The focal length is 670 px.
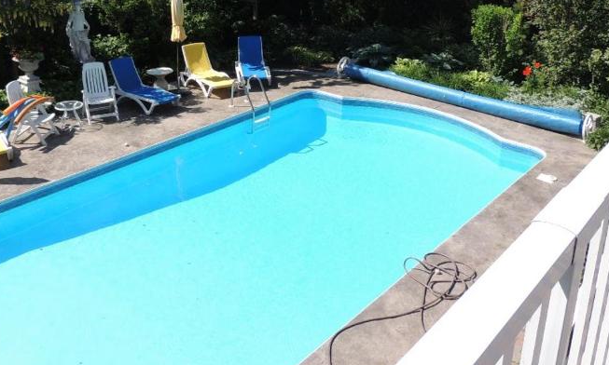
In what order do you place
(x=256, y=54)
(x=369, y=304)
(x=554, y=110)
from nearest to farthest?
(x=369, y=304) → (x=554, y=110) → (x=256, y=54)

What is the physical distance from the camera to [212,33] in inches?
573

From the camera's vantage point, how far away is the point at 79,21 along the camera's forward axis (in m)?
11.9

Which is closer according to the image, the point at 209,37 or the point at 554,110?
the point at 554,110

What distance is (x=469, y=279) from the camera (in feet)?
23.4

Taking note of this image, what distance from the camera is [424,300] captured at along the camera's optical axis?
6845 millimetres

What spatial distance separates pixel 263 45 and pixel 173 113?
175 inches

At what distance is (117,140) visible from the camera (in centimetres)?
1098

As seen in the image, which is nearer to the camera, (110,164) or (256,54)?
(110,164)

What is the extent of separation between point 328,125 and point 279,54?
3.45 meters

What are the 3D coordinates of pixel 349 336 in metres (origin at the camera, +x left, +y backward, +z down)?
(-0.41, -6.27, 1.42)

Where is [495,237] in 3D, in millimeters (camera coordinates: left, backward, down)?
(-2293, -8088, 662)

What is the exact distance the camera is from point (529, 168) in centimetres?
1074

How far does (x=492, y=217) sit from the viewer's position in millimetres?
8595

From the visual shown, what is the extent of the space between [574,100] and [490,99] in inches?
59.0

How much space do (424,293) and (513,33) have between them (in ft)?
27.8

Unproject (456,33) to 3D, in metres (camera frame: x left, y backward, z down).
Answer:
(-3.76, -16.42, -3.70)

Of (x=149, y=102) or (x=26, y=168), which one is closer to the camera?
(x=26, y=168)

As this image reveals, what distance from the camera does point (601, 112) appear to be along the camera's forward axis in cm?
1178

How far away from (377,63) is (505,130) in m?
4.13

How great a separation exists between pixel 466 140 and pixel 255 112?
3942 millimetres

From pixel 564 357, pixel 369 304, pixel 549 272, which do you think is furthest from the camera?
pixel 369 304

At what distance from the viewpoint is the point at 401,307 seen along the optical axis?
670 centimetres
